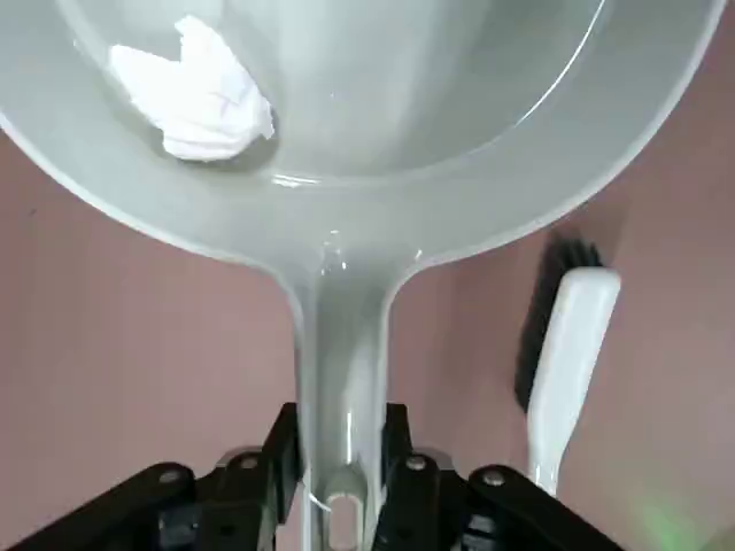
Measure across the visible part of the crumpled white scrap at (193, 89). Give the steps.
Real size ~ 4.0 cm
Endpoints: (149, 121), (236, 60)
Size in pixels = sqrt((236 - 149)**2 + (121 - 60)**2) = 106 px
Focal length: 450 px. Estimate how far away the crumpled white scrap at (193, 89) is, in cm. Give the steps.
Depth = focal length * real size / size in pixels = 450 * 4.0 / 106 = 17.0 cm
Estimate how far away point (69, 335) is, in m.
0.384
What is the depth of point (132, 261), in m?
0.353
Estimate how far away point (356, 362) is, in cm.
14.2
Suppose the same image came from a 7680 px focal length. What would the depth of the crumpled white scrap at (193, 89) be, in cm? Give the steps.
Depth = focal length * real size / size in pixels = 7680 * 4.0 / 106 = 289.8 cm
